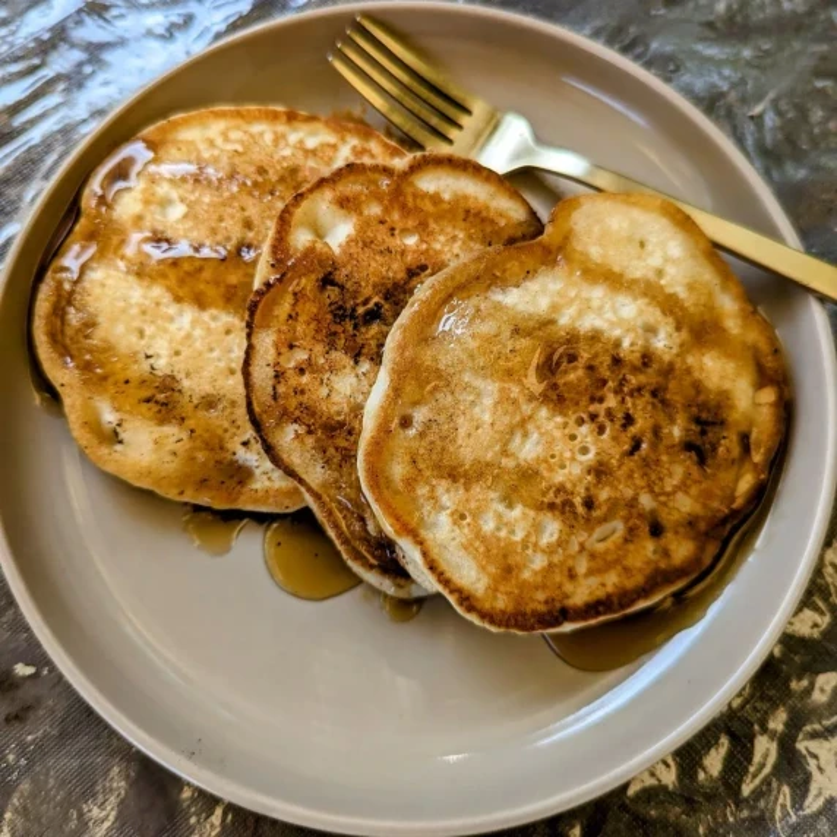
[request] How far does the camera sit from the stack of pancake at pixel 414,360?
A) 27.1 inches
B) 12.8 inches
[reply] B)
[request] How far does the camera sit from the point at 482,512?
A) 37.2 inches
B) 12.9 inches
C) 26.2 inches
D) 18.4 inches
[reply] B)
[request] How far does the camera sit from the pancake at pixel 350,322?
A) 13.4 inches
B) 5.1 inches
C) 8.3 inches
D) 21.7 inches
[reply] A)
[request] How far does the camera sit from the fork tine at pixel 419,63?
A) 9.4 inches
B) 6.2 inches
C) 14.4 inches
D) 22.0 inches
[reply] C)
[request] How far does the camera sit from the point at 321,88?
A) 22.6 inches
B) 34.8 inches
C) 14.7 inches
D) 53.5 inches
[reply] C)
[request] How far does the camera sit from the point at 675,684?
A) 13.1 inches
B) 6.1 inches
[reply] A)
